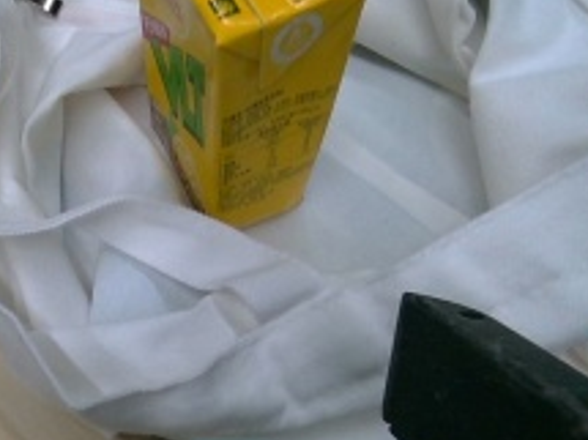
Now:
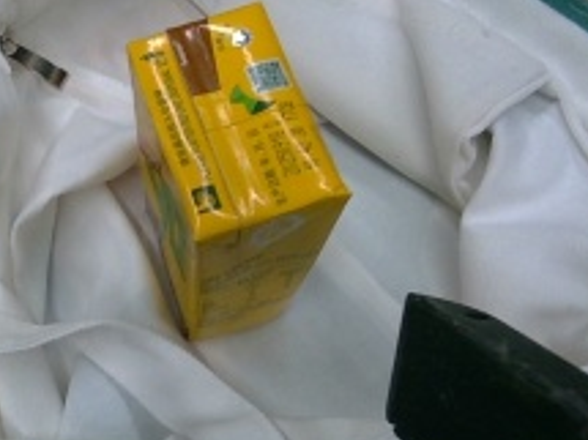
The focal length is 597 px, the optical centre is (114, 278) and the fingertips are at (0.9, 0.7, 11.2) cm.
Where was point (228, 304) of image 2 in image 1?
[250, 168]
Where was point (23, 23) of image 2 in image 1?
out of view
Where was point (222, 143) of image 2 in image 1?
out of view
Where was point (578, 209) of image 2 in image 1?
[584, 54]
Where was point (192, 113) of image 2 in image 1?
out of view
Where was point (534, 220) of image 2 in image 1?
[542, 69]
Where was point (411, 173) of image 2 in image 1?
[410, 61]
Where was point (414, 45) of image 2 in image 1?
out of view
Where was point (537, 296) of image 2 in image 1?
[555, 135]
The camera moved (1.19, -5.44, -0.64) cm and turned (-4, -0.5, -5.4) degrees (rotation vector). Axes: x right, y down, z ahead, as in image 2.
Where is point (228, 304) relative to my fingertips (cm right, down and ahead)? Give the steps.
Same point in image 1: (250, 168)
Lens distortion: small
Without the rotation = (250, 168) rotated by (4, 0.5, 5.4) degrees = (269, 138)
Disparity in y = 138 − 304 = -166 px
Pixels from centre = 138 − 278 = -140 px
Depth = (focal length × move down − pixels from centre × move ahead) / disparity = (597 × (-5.44) − (-140) × (-0.64)) / (-166) = (-3247.68 − 89.6) / (-166) = -3337.28 / (-166) = 20.1 cm
Right of the camera = (x − centre x) × depth / focal length = (228 − 114) × 20.1 / 597 = 3.8 cm
Down from the camera = (y − centre y) × depth / focal length = (304 − 278) × 20.1 / 597 = 0.9 cm
Offset = (right, down, depth) − fingertips = (3.8, 0.9, 20.1) − (0.9, 0.7, 11.2) = (2.9, 0.2, 8.9) cm
Would the fingertips close on that exact spot? no
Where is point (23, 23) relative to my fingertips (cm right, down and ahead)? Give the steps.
Same point in image 1: out of view, so can't triangulate
Depth by eye ≈ 25.2 cm
Right of the camera = (x − centre x) × depth / focal length = (23 − 114) × 25.2 / 597 = -3.8 cm
Down from the camera = (y − centre y) × depth / focal length = (23 − 278) × 25.2 / 597 = -10.8 cm
Offset = (right, down, depth) − fingertips = (-3.8, -10.8, 25.2) − (0.9, 0.7, 11.2) = (-4.7, -11.5, 14.0) cm
Would the fingertips close on that exact spot? no
